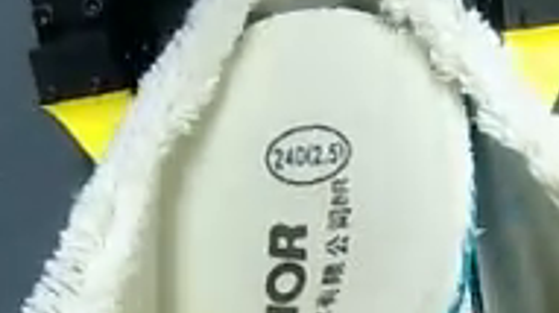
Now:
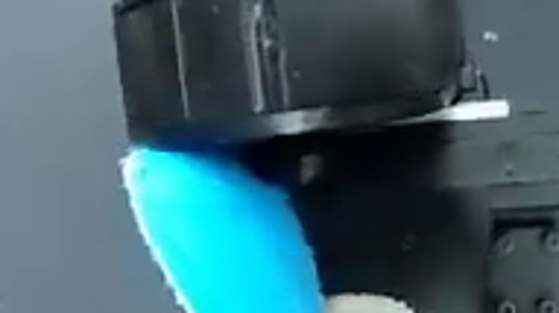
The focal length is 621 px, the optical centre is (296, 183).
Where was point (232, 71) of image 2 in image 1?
moved
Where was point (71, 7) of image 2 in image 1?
out of view
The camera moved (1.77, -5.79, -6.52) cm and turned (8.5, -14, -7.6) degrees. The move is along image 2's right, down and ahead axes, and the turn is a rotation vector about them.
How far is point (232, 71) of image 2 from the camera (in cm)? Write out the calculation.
Match in image 1: it moved, so can't triangulate
Depth by eye ≈ 9.7 cm
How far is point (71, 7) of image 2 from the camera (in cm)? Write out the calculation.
Match in image 1: out of view, so can't triangulate
Depth by eye ≈ 33.7 cm
